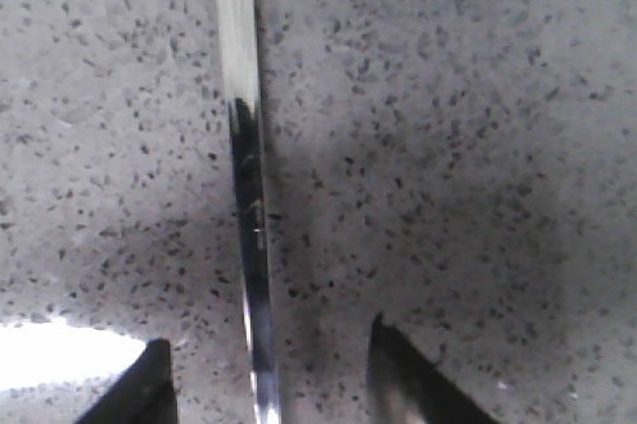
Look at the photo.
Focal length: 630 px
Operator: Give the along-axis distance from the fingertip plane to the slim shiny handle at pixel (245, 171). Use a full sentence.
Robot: Only counting the approach direction, the slim shiny handle at pixel (245, 171) is forward of the fingertip plane by 4.6 centimeters.
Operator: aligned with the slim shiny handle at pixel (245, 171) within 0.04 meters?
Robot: yes
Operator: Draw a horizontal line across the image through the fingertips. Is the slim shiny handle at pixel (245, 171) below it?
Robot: No.
